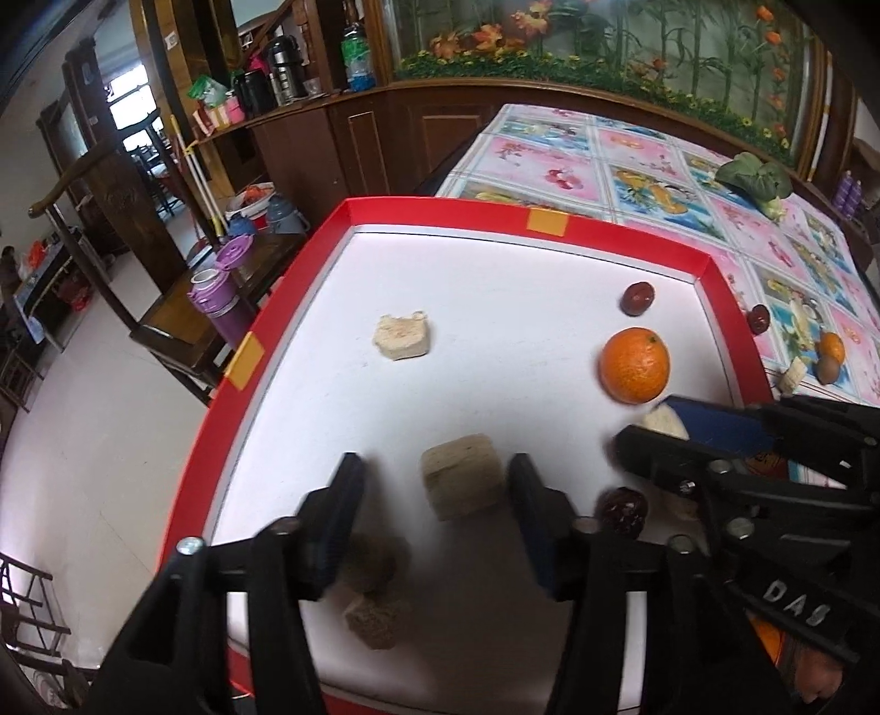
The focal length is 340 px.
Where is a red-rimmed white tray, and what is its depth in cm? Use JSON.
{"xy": [495, 212], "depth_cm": 19.4}
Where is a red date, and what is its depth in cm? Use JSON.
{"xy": [638, 298], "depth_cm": 16.2}
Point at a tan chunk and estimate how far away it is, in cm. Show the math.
Position in the image: (462, 484)
Edges: (425, 489), (501, 464)
Apparent size = sqrt((501 - 425)**2 + (489 - 464)**2) = 80 px
True size ~ 2.6 cm
Distance from the camera = focal length * true size / apparent size = 340 * 2.6 / 80 = 11.1 cm
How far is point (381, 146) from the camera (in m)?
1.170
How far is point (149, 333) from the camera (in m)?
0.626
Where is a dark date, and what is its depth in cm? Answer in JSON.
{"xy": [621, 508], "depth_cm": 10.2}
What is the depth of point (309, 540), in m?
0.072
